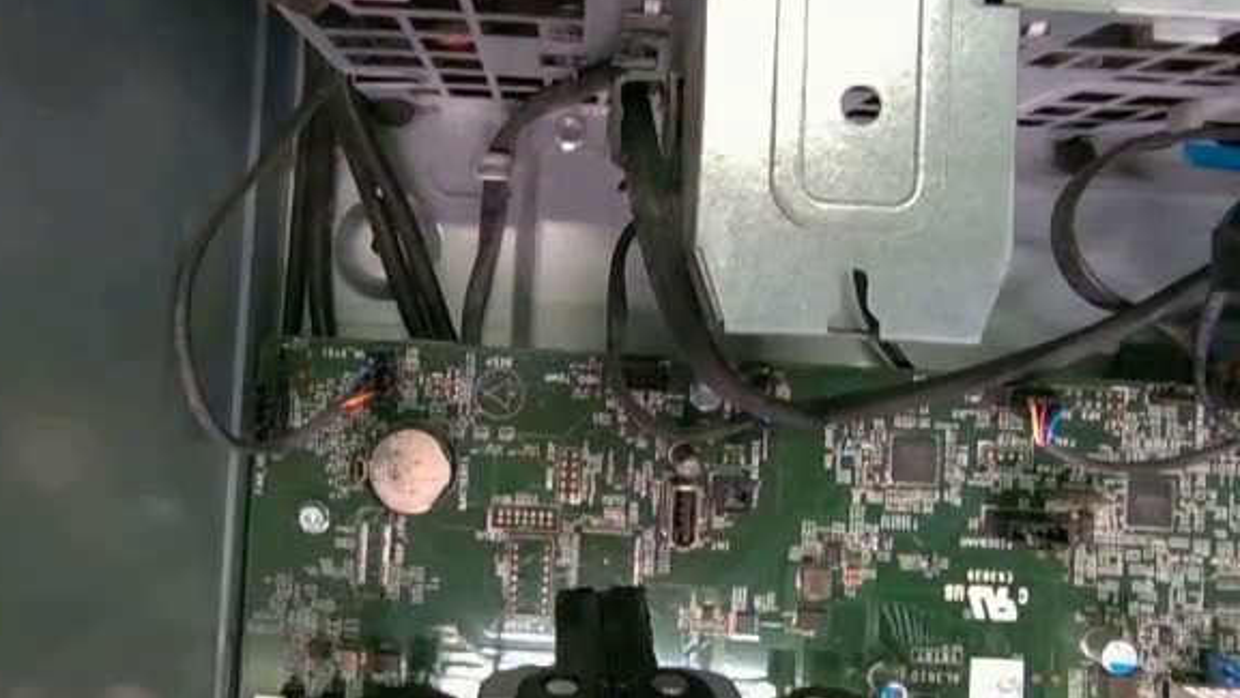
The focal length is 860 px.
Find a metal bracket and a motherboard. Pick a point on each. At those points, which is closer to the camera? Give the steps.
Metal bracket: at (856, 144), depth: about 12.9 cm
Motherboard: at (912, 559), depth: about 20.8 cm
Comparison: 12.9 < 20.8
Answer: metal bracket
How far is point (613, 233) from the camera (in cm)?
22.6
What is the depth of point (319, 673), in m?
0.21
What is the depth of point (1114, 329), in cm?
19.2
